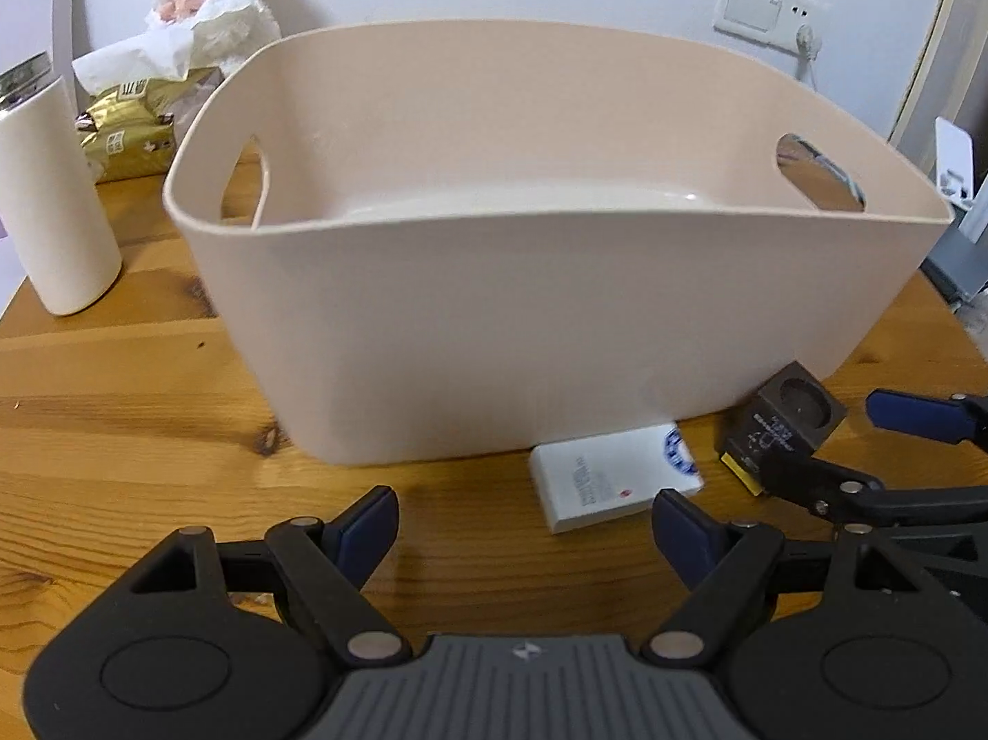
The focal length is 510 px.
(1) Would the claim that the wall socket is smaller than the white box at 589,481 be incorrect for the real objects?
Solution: yes
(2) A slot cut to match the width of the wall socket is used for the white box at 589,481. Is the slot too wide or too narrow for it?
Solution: too wide
